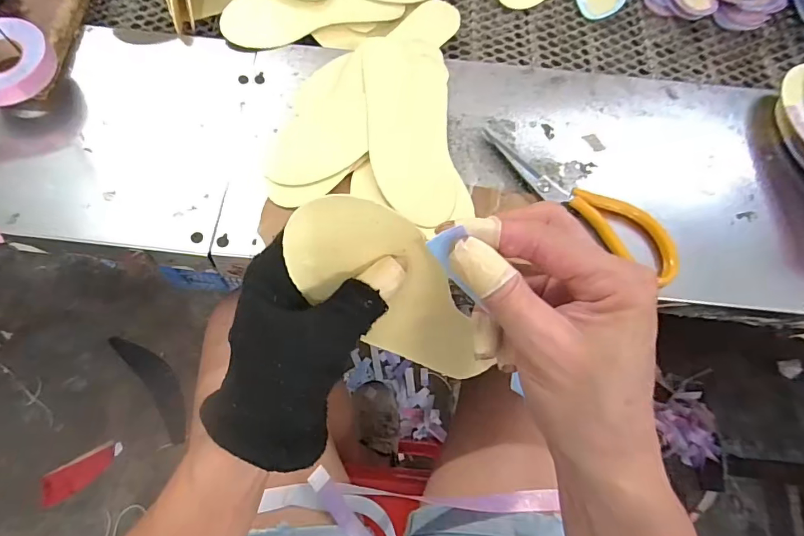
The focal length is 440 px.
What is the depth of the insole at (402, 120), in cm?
40.0
